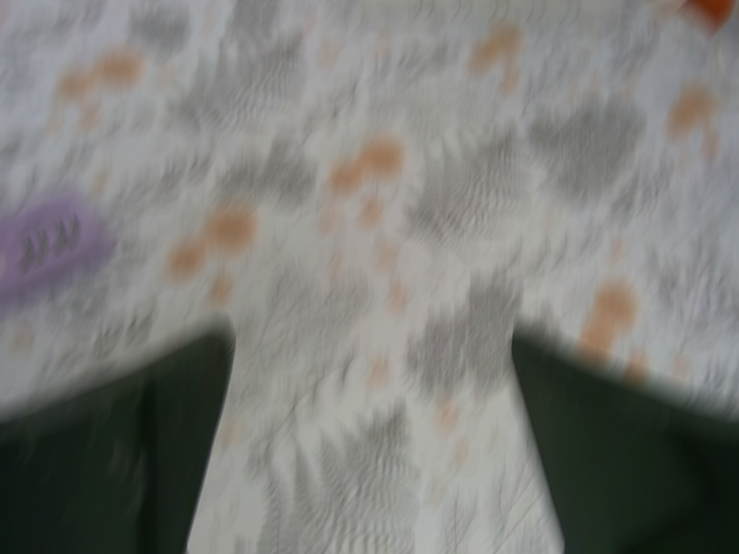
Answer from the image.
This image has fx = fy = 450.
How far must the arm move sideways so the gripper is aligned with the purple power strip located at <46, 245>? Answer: Left 8.7 in
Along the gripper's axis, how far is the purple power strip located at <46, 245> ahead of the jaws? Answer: 5.1 in
